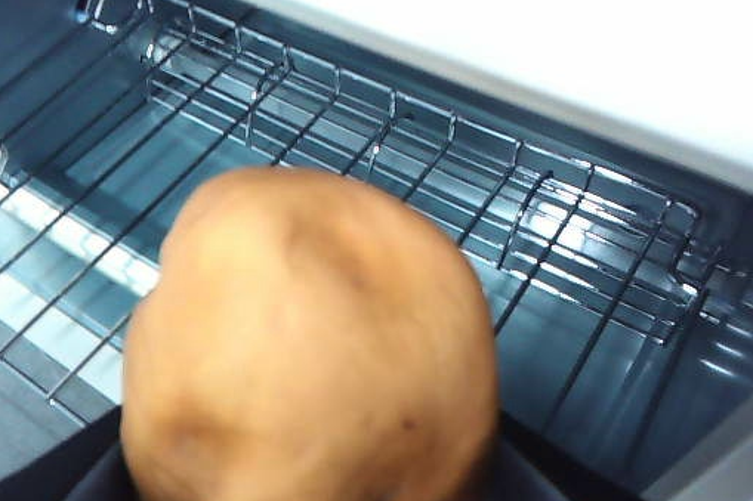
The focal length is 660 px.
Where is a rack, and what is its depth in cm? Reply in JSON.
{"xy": [321, 117], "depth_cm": 30.6}
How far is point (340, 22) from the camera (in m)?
0.103
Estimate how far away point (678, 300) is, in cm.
27.3
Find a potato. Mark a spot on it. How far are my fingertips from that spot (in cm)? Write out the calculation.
Where the fingertips would meet: pixel (315, 407), depth ≈ 13.4 cm
Potato: pixel (305, 401), depth ≈ 8.2 cm
Ahead = object depth - fingertip depth = 8.2 - 13.4 = -5.2 cm
Right of the fingertips ≈ -0.1 cm
Down from the fingertips ≈ -1.1 cm
Total distance = sqrt(ahead^2 + right^2 + down^2) = sqrt((-5.2)^2 + (-0.1)^2 + (-1.1)^2) = 5.3 cm
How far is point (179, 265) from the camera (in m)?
0.094
